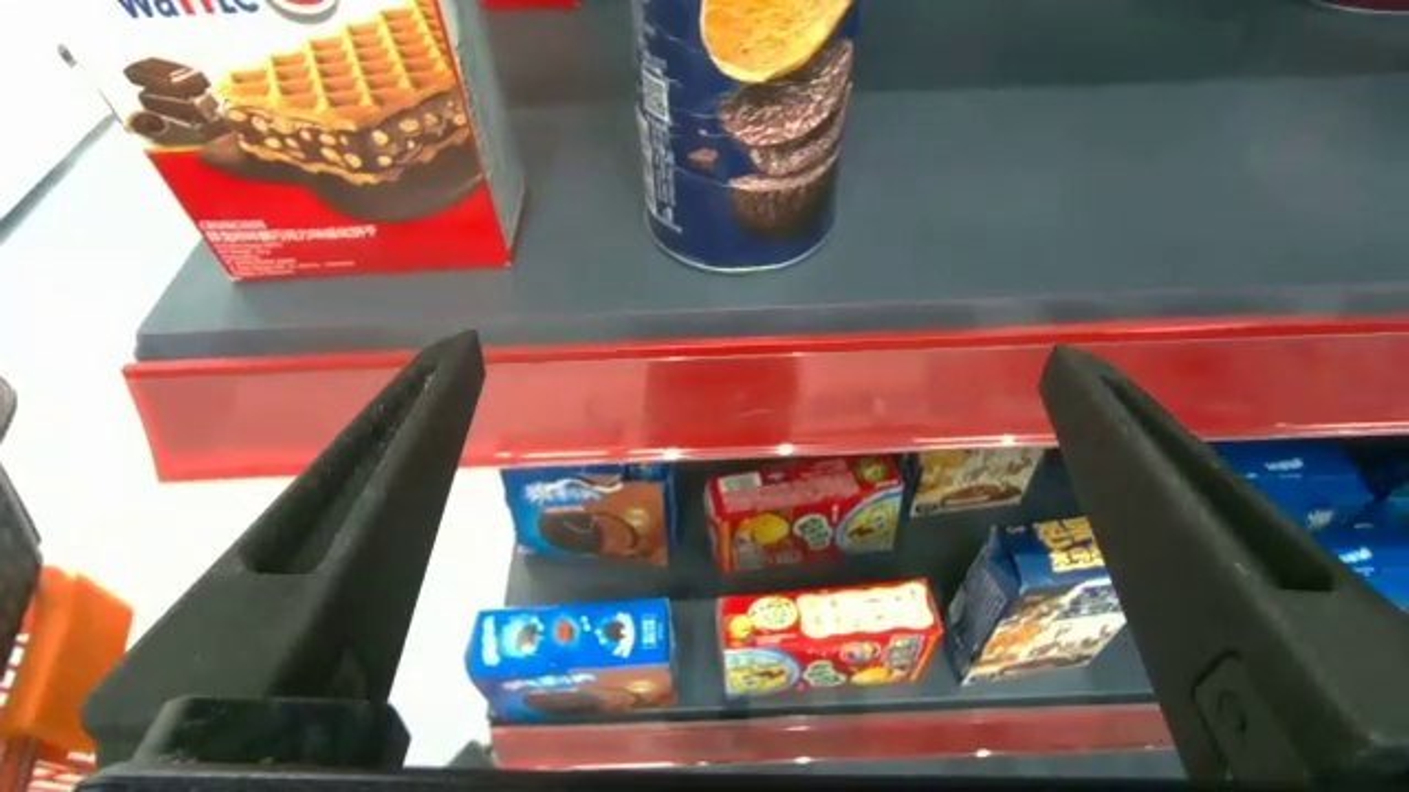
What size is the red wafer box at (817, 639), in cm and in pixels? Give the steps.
Actual span ≈ 14.4 cm
Opposite edges: (724, 648), (941, 628)
Span in the image = √((941 − 724)² + (648 − 628)²) = 218 px
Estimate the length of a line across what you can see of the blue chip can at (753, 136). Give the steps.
Actual span ≈ 5.9 cm
Opposite edges: (641, 136), (842, 136)
Span in the image = 842 − 641 = 201 px
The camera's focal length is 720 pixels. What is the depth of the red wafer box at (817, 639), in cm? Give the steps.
Depth = focal length × actual span / span in the image = 720 × 14.4 / 218 = 47.6 cm
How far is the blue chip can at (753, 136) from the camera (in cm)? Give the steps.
Depth = focal length × actual span / span in the image = 720 × 5.9 / 201 = 21.1 cm
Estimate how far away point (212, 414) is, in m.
0.222
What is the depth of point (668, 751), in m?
0.519
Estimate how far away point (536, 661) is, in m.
0.464
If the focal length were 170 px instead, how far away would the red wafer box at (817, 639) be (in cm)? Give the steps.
Depth = focal length × actual span / span in the image = 170 × 14.4 / 218 = 11.2 cm
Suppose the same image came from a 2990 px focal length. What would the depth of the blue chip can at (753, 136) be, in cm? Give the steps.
Depth = focal length × actual span / span in the image = 2990 × 5.9 / 201 = 87.8 cm
